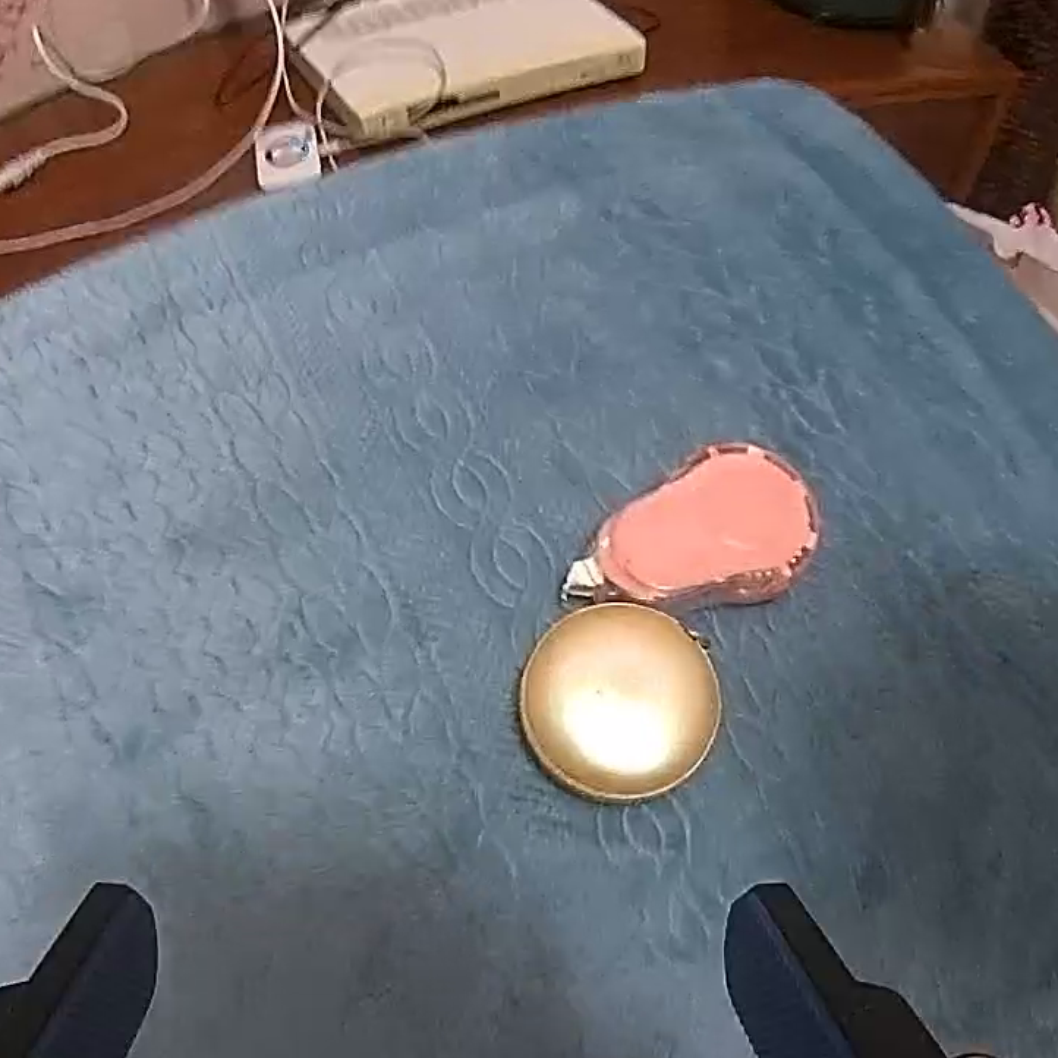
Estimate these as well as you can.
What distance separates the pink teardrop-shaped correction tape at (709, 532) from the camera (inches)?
9.6
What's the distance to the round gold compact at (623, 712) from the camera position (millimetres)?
228
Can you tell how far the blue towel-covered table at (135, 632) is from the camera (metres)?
0.259
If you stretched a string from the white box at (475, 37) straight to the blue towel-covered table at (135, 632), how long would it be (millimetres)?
794
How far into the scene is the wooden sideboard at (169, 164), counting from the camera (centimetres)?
75.7
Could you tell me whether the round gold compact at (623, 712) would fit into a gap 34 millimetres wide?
no
